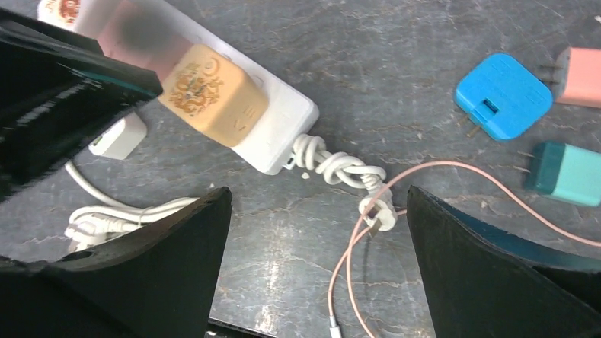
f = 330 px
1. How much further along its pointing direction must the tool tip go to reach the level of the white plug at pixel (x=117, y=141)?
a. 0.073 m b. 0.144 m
b. 0.144 m
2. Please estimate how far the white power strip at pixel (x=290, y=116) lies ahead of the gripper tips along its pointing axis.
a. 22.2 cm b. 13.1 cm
b. 13.1 cm
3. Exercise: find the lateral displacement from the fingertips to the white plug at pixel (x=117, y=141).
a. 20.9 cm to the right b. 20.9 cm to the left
b. 20.9 cm to the left
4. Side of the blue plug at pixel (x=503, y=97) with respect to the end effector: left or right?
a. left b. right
b. right
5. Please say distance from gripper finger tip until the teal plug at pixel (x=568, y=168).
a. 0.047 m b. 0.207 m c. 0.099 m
b. 0.207 m
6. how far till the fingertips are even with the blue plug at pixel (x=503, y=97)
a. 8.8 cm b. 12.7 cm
b. 12.7 cm
